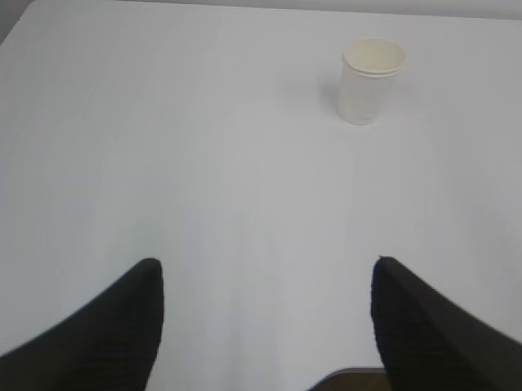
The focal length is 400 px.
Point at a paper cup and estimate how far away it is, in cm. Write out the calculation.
Pixel: (372, 60)
Edges: (343, 67), (388, 90)
Size in pixels = √((388 - 343)² + (90 - 67)²) = 51 px
Real size ≈ 5.8 cm
Distance from the camera = focal length × real size / size in pixels = 400 × 5.8 / 51 = 45.5 cm
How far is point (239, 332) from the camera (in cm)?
34.7
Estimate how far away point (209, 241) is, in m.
0.401
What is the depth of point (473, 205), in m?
0.442
